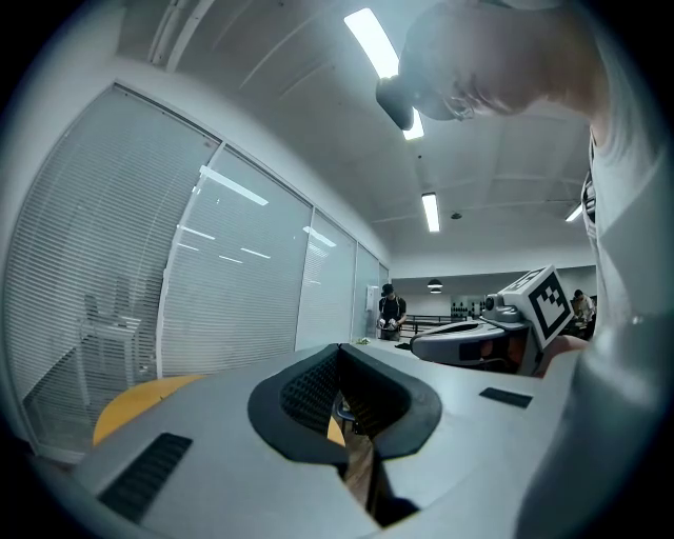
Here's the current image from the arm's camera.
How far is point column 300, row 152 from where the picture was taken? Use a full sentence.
The distance from the camera to point column 300, row 152 is 1.74 meters.
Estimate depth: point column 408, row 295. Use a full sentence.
In this image, the depth of point column 408, row 295 is roughly 5.20 meters.
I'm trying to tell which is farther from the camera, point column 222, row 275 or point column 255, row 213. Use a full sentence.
Of point column 222, row 275 and point column 255, row 213, the one sitting further away is point column 255, row 213.
